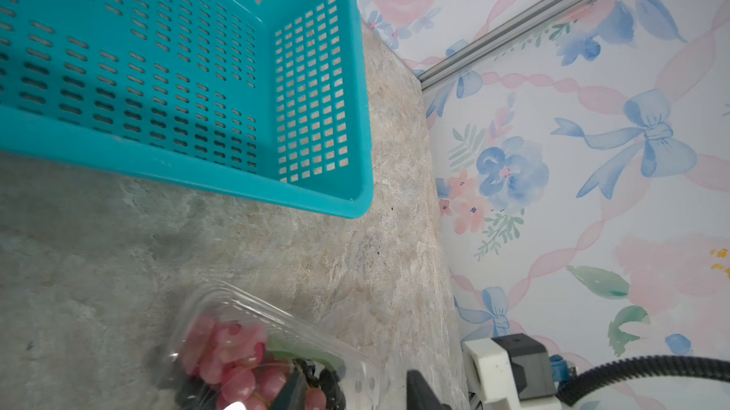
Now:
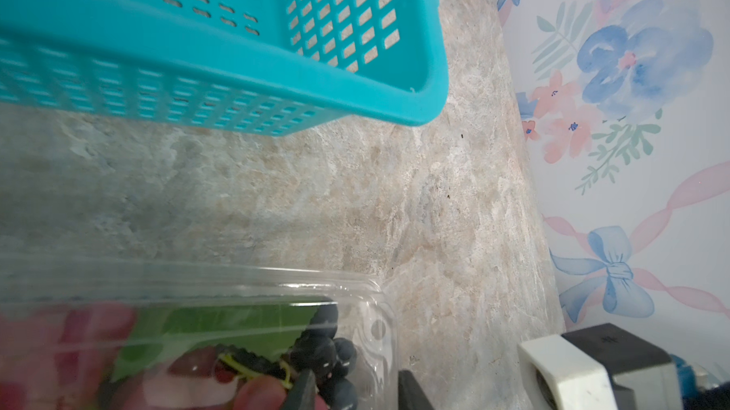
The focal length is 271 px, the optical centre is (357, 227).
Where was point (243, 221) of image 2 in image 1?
[228, 259]
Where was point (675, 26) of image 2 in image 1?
[529, 157]
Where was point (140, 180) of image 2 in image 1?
[164, 224]
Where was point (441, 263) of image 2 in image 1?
[368, 303]
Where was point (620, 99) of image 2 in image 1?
[501, 197]
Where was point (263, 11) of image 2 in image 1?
[261, 115]
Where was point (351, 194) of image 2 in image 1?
[306, 245]
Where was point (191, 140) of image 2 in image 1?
[201, 199]
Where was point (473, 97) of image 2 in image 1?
[403, 181]
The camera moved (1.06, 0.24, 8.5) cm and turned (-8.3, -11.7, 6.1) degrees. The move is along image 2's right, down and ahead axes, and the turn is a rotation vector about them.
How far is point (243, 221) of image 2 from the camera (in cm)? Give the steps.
In image 1: (228, 259)
Lens distortion: small
Without the rotation = (228, 259) rotated by (8.3, 11.7, -6.1) degrees = (293, 228)
Disparity in x = 293 − 243 = 50 px
Pixels from centre = 293 − 357 = -64 px
Depth = (focal length × move right − pixels from centre × move ahead) / disparity = (271 × 1.06 − (-64) × 8.5) / 50 = (287.26 − (-544)) / 50 = 831.26 / 50 = 16.6 cm
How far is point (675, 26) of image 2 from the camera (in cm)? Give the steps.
In image 1: (529, 157)
Lens distortion: small, but non-square pixels can throw off triangulation
Depth ≈ 37.1 cm
